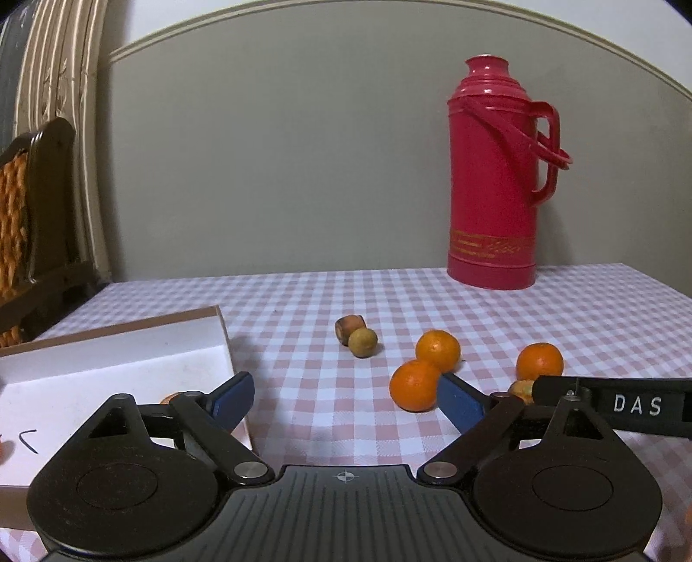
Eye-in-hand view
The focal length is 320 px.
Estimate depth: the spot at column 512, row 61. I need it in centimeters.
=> 43.5 cm
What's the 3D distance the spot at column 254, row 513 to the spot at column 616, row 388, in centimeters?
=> 13.6 cm
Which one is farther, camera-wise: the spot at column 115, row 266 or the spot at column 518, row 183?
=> The spot at column 115, row 266
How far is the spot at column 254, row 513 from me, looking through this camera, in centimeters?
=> 4.7 cm
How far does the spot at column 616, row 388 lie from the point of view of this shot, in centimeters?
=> 9.4 cm
